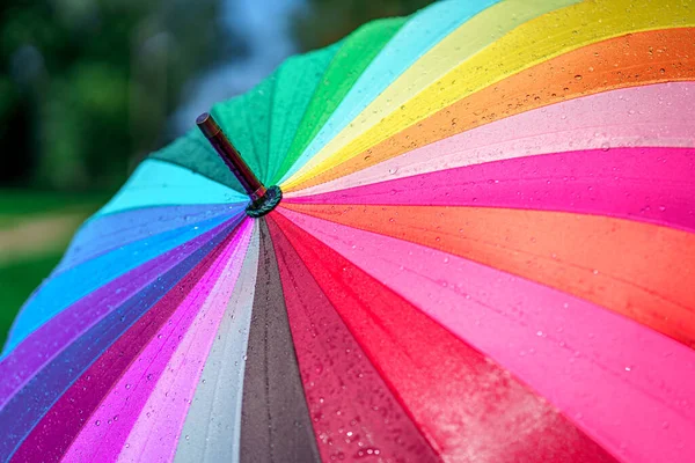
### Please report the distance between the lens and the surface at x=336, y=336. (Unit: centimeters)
The surface at x=336, y=336 sits about 59.5 centimeters away.

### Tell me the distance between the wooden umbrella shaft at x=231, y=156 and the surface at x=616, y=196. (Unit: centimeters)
My estimate is 22.2 centimeters.

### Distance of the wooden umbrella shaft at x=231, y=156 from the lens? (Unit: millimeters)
It's 665 millimeters away.

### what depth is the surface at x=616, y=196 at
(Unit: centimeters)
Somewhere near 60.6 centimeters.

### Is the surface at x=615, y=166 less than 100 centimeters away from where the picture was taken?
yep

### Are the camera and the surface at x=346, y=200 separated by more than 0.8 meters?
nope

